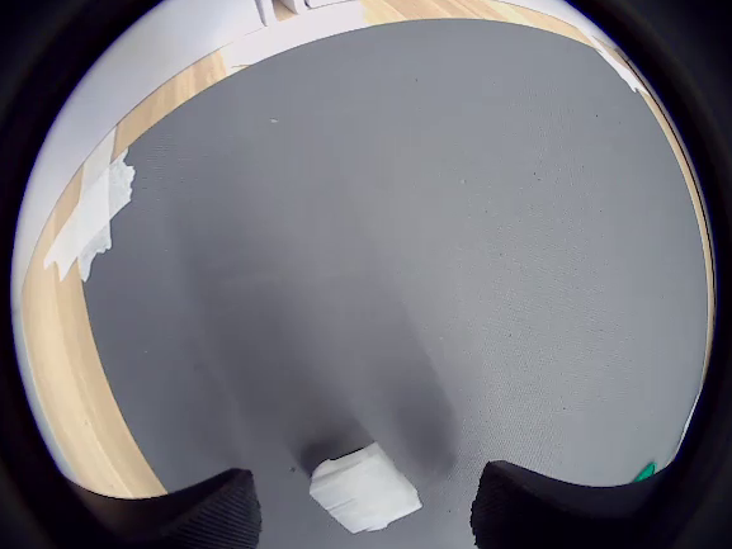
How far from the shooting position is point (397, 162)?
10.1cm

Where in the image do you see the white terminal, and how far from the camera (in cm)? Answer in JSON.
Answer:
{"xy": [363, 488], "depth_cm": 8.2}

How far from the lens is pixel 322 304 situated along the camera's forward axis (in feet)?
0.32

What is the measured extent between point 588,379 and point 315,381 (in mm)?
93

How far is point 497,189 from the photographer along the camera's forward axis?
100 millimetres

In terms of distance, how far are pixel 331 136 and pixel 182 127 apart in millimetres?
60

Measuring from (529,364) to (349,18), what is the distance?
0.497 ft

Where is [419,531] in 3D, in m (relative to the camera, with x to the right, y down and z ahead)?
(0.019, 0.091, 0.090)

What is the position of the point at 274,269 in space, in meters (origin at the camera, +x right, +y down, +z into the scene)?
(-0.025, -0.002, 0.098)

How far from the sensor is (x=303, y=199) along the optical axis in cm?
10.0

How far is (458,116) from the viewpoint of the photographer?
0.10m

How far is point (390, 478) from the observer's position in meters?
0.08

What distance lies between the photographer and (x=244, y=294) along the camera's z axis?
9.8cm

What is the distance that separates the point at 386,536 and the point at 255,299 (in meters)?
0.09

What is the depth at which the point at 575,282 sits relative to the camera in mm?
98
